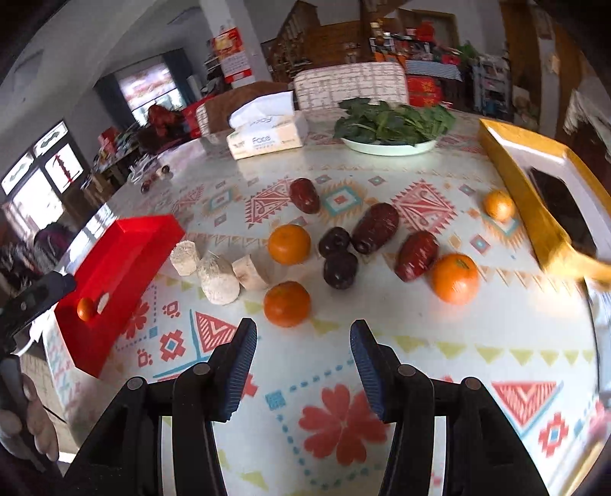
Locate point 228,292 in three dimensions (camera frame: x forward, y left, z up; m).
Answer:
(0.186, 0.060, -0.024)

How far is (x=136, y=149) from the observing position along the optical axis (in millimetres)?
2729

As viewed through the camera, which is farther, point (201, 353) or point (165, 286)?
point (165, 286)

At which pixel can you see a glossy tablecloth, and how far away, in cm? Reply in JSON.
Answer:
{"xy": [407, 326], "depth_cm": 14.6}

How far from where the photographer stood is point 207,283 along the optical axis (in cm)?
17.5

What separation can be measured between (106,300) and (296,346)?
22.8 cm

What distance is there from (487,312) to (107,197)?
486.4cm

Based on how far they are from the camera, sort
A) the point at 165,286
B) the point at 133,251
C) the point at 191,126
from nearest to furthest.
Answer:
1. the point at 165,286
2. the point at 133,251
3. the point at 191,126

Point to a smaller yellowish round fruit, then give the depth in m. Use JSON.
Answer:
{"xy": [498, 206], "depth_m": 0.162}

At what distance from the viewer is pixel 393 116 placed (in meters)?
0.26

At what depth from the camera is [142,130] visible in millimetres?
2539

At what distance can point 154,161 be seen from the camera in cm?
78.8

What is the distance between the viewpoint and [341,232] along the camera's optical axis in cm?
18.6

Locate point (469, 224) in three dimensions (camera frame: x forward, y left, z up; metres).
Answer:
(0.184, -0.163, 0.038)

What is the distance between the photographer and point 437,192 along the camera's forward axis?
22.5 cm

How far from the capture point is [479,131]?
0.27 metres

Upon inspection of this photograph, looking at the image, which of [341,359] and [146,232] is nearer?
[341,359]

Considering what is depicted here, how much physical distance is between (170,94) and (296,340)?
285.55 inches

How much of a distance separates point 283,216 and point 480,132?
14.70 inches

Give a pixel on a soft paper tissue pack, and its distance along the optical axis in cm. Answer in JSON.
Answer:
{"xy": [267, 137], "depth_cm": 37.3}

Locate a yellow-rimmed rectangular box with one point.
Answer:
(542, 214)
